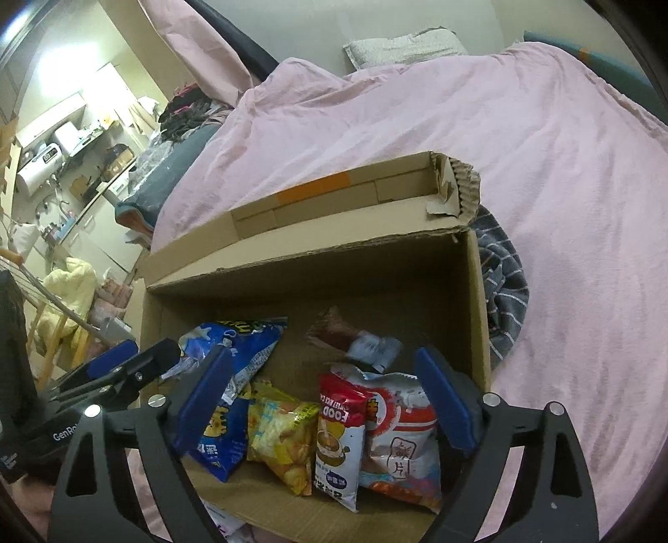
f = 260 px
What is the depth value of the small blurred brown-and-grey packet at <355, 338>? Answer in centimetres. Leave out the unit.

21.1

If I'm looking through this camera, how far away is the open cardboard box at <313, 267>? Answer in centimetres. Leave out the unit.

16.0

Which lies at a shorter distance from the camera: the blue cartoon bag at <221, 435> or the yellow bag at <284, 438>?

yellow bag

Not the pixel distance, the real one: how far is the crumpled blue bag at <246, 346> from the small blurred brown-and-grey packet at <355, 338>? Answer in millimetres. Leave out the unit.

97

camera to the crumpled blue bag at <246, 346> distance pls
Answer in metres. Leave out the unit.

0.221

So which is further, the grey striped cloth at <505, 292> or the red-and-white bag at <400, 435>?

grey striped cloth

